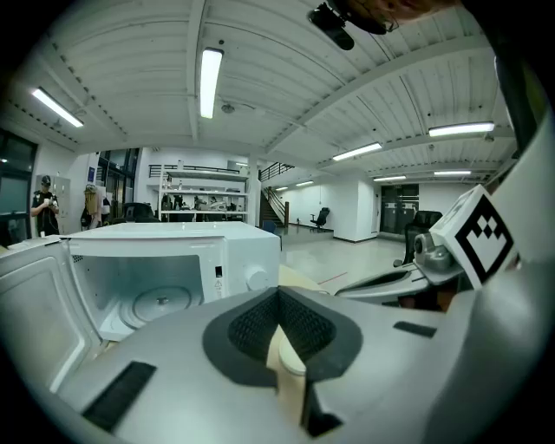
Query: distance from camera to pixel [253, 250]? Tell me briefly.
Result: About 0.7 ft from the camera.
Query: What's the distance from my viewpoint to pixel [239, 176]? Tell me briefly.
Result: Approximately 9.7 ft.
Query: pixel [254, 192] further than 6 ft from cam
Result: Yes
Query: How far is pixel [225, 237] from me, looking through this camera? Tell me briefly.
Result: I'd say 0.7 ft.
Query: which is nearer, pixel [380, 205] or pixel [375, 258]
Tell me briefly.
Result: Pixel [375, 258] is closest.
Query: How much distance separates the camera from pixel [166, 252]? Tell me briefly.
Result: 0.6 ft from the camera.
